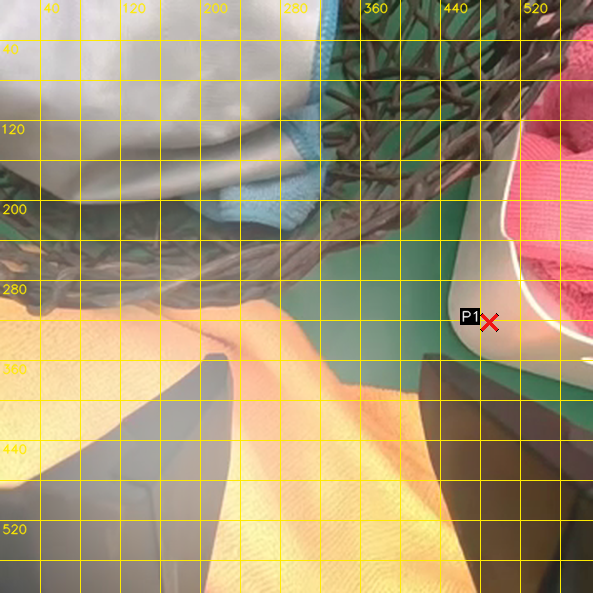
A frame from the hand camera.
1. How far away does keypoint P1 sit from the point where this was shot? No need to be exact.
Estimated at 20 centimetres.
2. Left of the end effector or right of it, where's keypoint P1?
right
